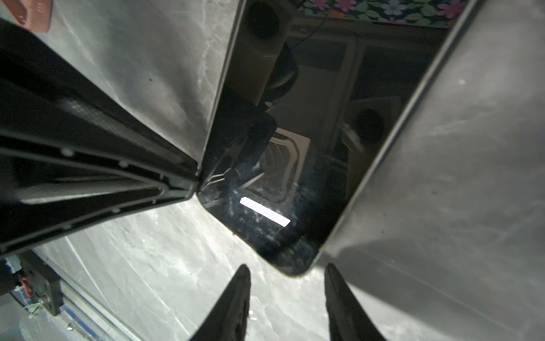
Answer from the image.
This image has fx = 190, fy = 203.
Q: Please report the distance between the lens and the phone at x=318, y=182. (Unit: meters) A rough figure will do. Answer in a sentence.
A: The phone at x=318, y=182 lies at roughly 0.09 m from the camera.
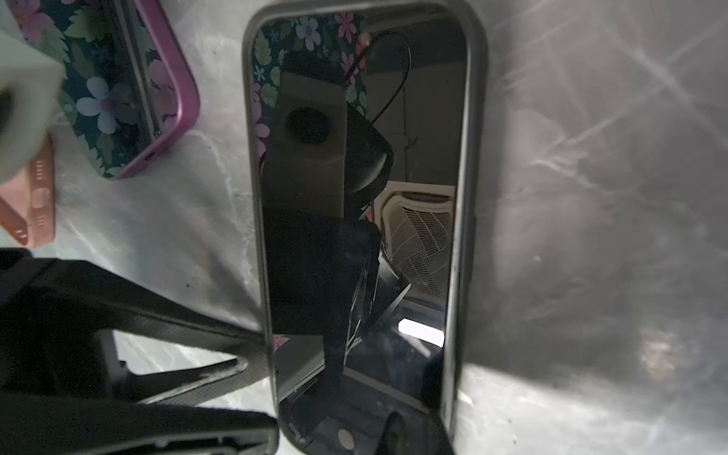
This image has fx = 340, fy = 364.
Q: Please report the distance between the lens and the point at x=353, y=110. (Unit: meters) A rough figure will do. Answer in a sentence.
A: The point at x=353, y=110 lies at roughly 0.10 m from the camera.
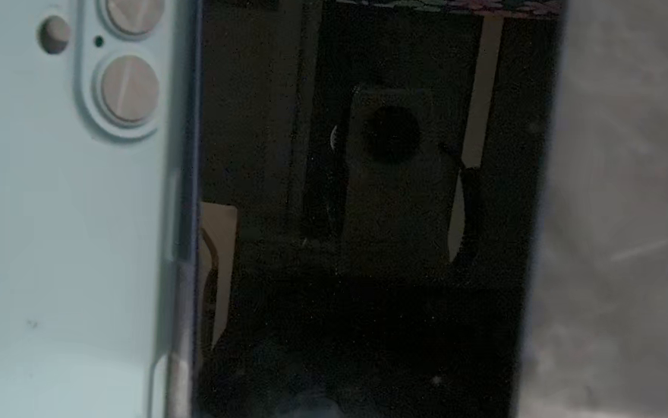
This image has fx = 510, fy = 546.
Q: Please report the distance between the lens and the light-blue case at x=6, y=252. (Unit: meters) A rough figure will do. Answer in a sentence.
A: The light-blue case at x=6, y=252 lies at roughly 0.12 m from the camera.
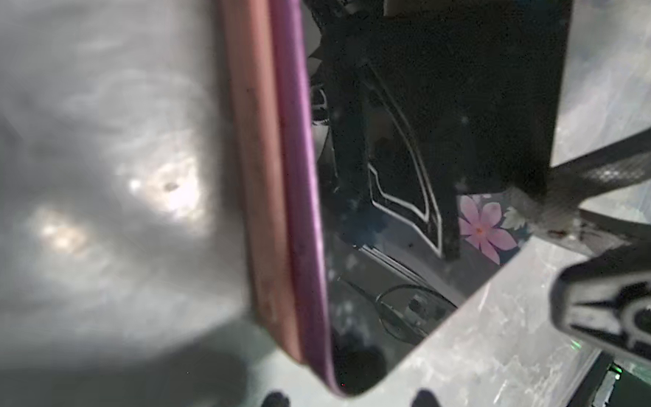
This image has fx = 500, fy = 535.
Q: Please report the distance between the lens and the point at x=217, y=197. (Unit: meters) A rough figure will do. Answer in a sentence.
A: The point at x=217, y=197 lies at roughly 0.08 m from the camera.
